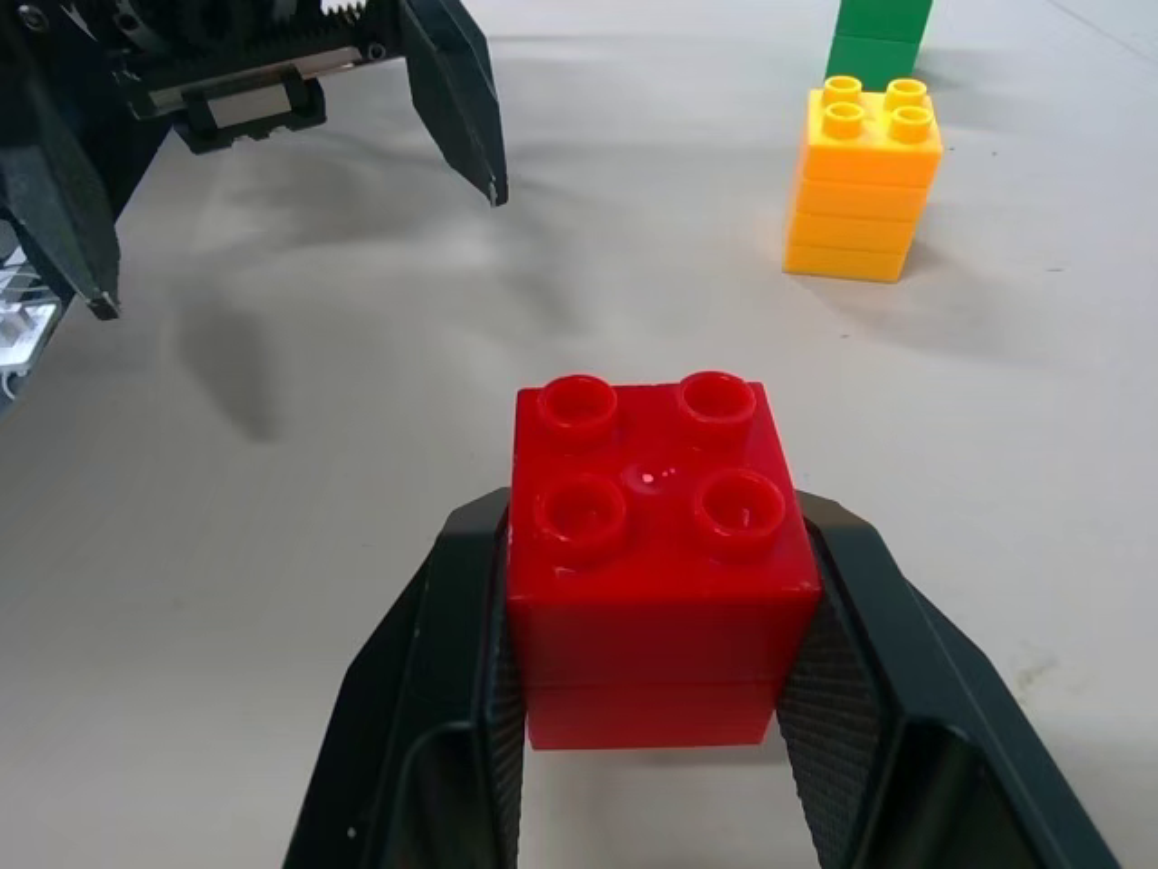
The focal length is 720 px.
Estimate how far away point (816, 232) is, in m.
0.179
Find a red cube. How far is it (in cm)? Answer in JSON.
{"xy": [661, 569], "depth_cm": 6.8}
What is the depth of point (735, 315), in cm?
17.7
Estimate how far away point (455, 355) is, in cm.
16.9
